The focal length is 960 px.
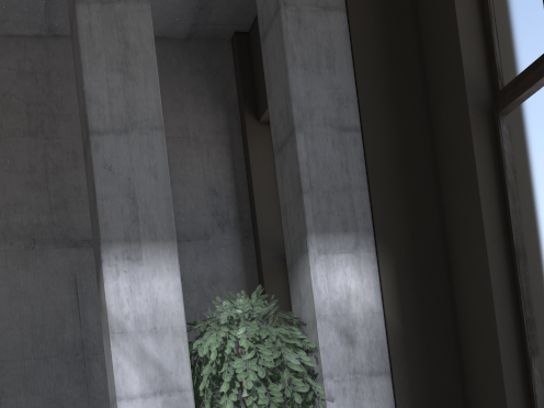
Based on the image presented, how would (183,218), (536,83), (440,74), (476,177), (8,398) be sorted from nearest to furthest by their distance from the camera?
(536,83) < (476,177) < (440,74) < (8,398) < (183,218)

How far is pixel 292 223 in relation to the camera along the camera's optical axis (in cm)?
582

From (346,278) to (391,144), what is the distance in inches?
34.1

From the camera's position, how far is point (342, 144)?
5741mm

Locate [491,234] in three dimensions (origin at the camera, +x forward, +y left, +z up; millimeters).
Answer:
(5249, -1200, -158)

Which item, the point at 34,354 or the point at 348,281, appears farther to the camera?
the point at 34,354

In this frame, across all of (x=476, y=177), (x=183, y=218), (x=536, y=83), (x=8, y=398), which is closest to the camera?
(x=536, y=83)

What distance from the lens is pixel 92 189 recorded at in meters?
5.43

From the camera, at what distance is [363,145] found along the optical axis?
19.0 ft

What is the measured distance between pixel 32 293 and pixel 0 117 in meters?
1.55

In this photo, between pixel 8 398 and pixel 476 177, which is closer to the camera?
pixel 476 177

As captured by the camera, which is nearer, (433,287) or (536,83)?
(536,83)

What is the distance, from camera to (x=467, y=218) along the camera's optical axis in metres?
5.44

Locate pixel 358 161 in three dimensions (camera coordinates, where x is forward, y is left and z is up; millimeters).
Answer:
(5735, -505, 239)

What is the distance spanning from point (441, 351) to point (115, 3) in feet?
8.70

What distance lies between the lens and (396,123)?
5857mm

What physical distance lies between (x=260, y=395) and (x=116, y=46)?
80.9 inches

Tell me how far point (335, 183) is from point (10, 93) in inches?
167

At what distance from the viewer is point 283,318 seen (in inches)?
220

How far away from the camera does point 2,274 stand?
844cm

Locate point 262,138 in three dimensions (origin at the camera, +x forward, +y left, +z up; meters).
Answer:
(9.15, 0.08, 0.58)

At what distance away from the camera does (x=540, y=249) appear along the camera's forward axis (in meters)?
5.06

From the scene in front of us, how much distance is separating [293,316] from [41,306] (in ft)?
11.8
